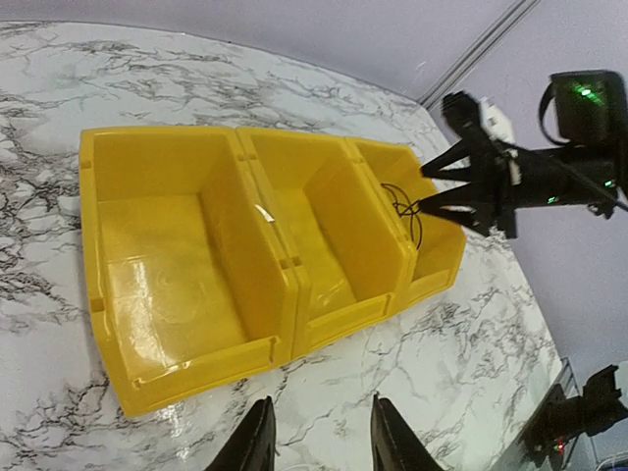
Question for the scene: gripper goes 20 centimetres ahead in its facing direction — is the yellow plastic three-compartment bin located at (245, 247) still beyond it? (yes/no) No
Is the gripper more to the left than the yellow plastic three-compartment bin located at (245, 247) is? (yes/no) No
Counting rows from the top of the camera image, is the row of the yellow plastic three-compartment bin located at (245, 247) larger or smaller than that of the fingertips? Smaller
